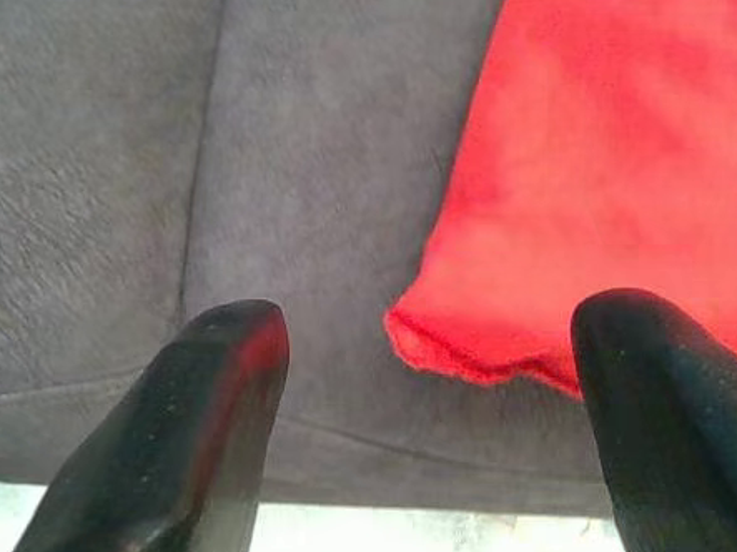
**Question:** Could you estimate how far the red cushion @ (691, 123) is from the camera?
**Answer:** Around 8.4 in.

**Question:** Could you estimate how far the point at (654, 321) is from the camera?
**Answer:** Around 3.3 in.

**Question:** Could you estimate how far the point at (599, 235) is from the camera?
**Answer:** Around 8.5 in.

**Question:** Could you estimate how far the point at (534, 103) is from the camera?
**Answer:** Around 9.6 in.

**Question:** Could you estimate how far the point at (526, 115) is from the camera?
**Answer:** Around 9.6 in.

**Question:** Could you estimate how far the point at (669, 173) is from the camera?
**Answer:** Around 8.4 in.

